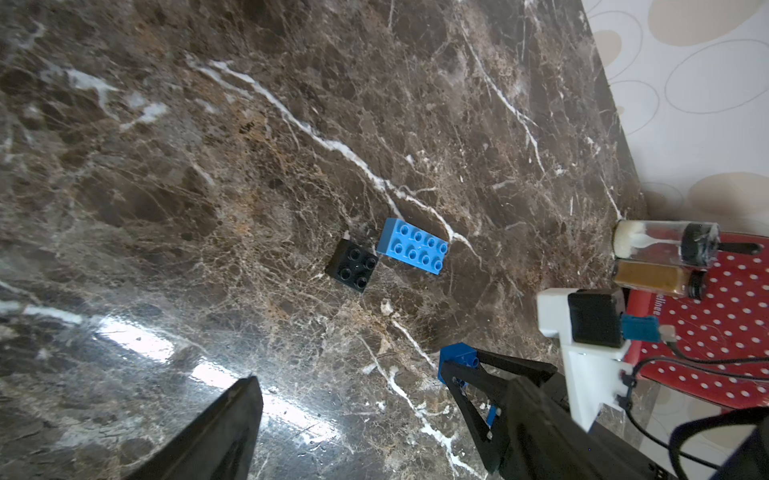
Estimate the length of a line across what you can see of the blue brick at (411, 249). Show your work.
Actual size ≈ 3.1 cm
Edge pixels: (406, 262), (419, 229)
Size in pixels = √((419 - 406)² + (262 - 229)²) = 35 px
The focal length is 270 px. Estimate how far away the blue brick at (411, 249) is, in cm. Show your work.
Distance from the camera = focal length · actual size / size in pixels = 270 · 3.1 / 35 = 23.9 cm
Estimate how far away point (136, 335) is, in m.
0.171
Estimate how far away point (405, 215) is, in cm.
26.1
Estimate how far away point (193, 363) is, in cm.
18.8
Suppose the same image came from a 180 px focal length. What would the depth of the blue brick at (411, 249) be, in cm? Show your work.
Distance from the camera = focal length · actual size / size in pixels = 180 · 3.1 / 35 = 15.9 cm
